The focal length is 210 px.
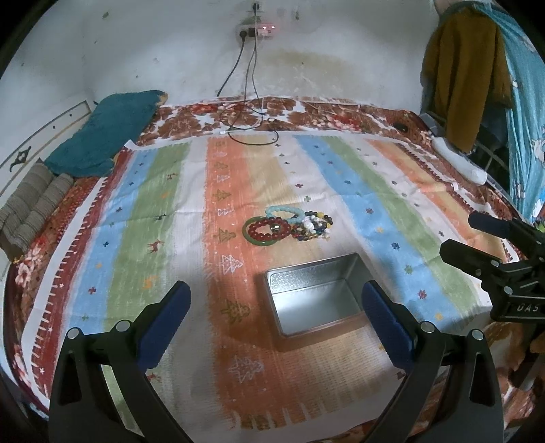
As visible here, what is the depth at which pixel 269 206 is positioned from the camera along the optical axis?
0.45 metres

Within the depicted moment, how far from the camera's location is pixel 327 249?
1.238ft

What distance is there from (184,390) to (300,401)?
0.14 m

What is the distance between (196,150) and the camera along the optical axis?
61.7cm

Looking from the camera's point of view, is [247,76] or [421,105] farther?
[421,105]

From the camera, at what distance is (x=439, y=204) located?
0.53 meters

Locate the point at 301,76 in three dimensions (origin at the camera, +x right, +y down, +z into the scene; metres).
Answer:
(0.132, -0.780, 0.892)

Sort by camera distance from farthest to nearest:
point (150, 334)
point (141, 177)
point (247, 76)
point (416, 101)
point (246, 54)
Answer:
point (416, 101), point (247, 76), point (246, 54), point (141, 177), point (150, 334)

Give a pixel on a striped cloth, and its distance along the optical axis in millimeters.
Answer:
(163,191), 462 millimeters

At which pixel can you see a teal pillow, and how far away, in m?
(106, 136), 0.543 m

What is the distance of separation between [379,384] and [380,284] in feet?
0.57

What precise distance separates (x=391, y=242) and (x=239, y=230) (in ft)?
1.02

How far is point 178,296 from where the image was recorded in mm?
95

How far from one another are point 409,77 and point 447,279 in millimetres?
1316

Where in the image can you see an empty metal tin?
[313, 296]

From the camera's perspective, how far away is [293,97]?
95.7 cm

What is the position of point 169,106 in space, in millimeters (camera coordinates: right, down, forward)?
(-549, -608, 844)

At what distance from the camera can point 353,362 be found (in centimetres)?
22.3

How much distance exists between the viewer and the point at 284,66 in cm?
84.3

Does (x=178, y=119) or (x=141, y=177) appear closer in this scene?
(x=141, y=177)
